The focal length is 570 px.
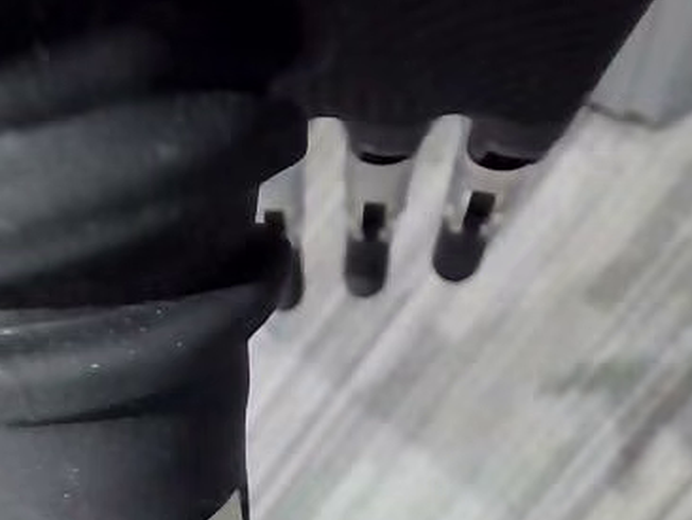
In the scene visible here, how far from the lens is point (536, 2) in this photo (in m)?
0.074

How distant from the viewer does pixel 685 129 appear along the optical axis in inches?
22.50

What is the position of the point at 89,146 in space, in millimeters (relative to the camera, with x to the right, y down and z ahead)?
(-19, -8, 45)

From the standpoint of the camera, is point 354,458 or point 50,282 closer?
point 50,282

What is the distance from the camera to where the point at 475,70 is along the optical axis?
0.086 m

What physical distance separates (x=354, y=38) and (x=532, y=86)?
0.031 m

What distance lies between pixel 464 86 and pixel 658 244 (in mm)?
544

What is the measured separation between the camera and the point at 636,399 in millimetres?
529

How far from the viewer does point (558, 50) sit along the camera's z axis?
0.272 feet

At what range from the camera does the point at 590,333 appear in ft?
1.829

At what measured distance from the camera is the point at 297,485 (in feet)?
1.982

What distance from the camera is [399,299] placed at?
61.9cm

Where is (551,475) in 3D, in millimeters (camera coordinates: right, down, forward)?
(200, 209, 535)

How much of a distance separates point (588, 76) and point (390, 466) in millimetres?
547

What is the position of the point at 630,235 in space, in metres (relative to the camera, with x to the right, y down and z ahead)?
(0.273, -0.021, 0.566)

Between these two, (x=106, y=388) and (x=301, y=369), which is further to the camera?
(x=301, y=369)

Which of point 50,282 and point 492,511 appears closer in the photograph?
point 50,282

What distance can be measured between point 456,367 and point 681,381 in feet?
0.667

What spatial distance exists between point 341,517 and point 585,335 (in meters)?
0.313

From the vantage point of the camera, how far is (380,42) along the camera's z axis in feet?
0.254

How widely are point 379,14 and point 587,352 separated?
547mm
